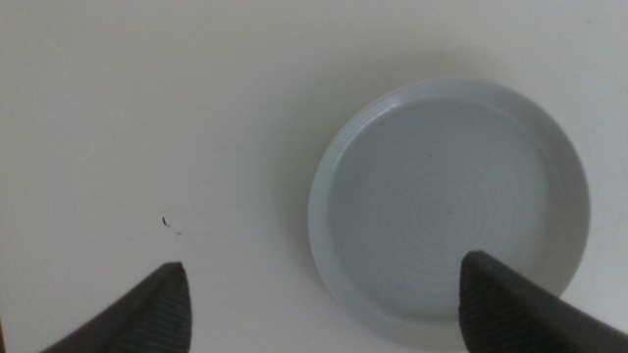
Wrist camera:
how far away is the grey-blue bowl seen at (448, 212) from the camera in this shot
Use cm. Leave out the unit. 28.5
Estimate depth: the spot at (122, 279). Use cm. Leave out the unit. 30.0
If I'm looking through this camera, how far away is the spot at (105, 294) in cm? Leave out the unit. 30.2
